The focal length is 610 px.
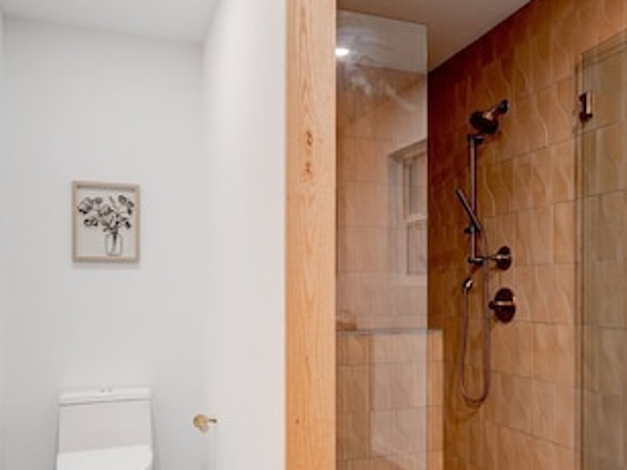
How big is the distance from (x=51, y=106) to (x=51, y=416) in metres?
1.56

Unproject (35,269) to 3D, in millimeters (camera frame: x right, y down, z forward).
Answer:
(-1377, 185, 3170)

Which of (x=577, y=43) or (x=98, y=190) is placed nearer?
(x=577, y=43)

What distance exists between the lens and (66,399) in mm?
2991

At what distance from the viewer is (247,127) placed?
232cm

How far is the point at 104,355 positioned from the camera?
321 centimetres

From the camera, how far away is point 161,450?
3.25 m

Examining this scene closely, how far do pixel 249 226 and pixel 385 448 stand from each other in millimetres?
1048

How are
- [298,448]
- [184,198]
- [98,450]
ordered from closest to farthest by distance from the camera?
[298,448] → [98,450] → [184,198]

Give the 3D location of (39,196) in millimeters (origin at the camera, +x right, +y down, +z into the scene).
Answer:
(-1355, -179, 3201)

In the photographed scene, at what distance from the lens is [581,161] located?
8.22 feet

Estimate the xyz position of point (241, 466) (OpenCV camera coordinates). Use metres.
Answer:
(-0.27, 0.89, 2.29)

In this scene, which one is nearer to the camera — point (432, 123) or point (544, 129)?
point (544, 129)

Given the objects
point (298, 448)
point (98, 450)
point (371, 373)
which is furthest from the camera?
point (98, 450)

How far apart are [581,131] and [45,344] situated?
8.91ft

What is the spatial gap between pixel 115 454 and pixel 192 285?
3.15 feet

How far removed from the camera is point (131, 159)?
11.0ft

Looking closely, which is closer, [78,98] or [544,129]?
[544,129]

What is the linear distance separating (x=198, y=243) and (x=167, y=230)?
0.17 m

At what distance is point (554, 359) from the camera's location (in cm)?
259

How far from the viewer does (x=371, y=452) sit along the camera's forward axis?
237cm

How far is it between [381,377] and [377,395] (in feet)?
0.25

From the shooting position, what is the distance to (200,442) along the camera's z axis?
3282 mm
